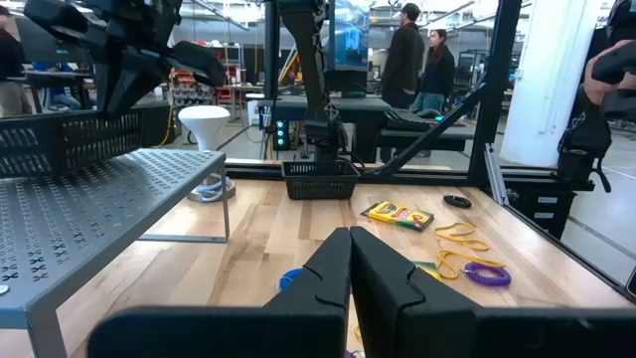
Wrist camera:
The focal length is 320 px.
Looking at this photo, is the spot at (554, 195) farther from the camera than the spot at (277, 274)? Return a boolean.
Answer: True
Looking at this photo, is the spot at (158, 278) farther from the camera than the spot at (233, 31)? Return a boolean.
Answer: False
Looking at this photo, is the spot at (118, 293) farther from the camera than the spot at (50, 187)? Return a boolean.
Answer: True
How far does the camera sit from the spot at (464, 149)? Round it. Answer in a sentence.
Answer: From the lens, the spot at (464, 149) is about 107 cm away.
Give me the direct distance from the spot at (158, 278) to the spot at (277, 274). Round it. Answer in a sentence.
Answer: The distance from the spot at (158, 278) to the spot at (277, 274) is 15 cm.
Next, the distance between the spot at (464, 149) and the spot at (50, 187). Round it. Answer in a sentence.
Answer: The direct distance between the spot at (464, 149) and the spot at (50, 187) works out to 107 cm.
